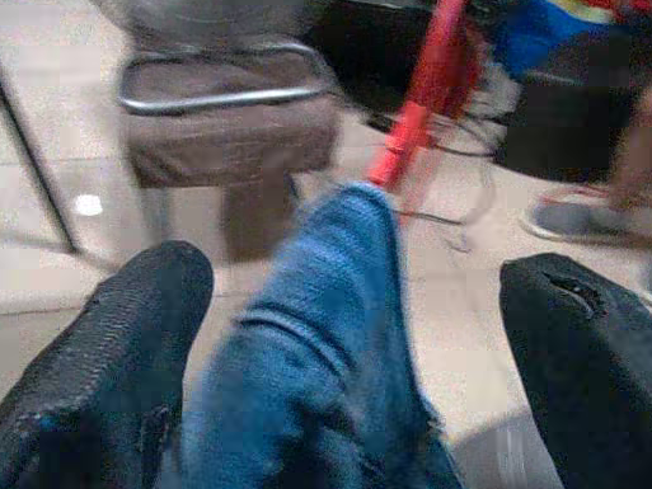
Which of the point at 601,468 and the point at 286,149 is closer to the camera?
the point at 601,468

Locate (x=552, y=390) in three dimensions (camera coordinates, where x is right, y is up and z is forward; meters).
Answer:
(0.035, -0.023, 0.082)

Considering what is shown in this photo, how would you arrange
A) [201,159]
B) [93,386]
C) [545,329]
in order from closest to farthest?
[93,386] < [545,329] < [201,159]

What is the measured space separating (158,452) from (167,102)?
0.93 m

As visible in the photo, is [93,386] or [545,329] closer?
[93,386]

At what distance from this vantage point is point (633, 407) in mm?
64

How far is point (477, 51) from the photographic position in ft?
0.56

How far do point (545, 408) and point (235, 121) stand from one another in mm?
910

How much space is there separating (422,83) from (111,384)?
11.0 centimetres

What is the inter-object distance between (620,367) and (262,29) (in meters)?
1.03

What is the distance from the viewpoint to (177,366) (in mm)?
86

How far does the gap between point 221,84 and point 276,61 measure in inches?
5.50

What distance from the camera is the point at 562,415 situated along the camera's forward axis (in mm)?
79

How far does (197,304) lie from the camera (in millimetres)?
99

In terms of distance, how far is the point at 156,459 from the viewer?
0.236 feet

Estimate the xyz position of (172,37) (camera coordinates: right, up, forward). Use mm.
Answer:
(-298, 401, 967)

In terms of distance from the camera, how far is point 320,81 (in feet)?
3.31

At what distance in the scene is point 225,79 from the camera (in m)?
1.01

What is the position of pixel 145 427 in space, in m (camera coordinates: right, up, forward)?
(-0.025, -0.025, 0.071)

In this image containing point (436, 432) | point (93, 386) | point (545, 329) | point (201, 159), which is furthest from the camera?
point (201, 159)

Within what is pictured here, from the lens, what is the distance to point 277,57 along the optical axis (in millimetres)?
1073

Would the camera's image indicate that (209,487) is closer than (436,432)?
Yes
